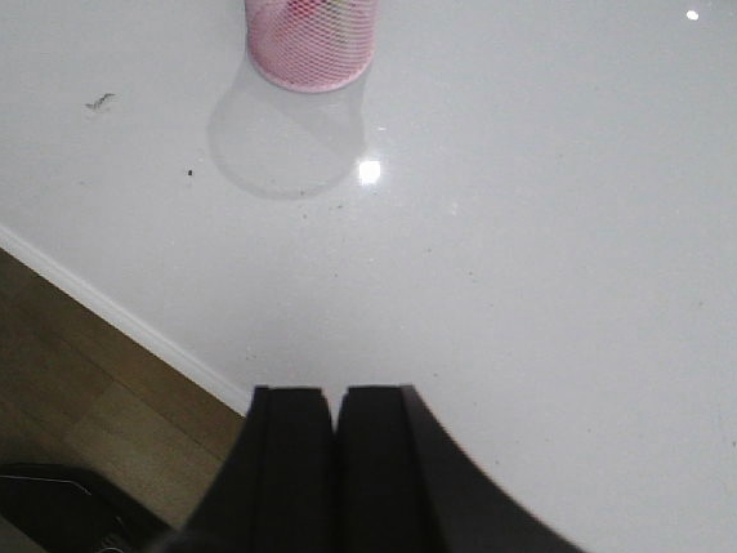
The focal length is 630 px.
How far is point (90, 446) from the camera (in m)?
1.04
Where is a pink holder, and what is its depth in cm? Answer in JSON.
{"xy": [309, 17], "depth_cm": 33.7}
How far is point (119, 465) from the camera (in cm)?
103.2
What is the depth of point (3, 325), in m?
1.12
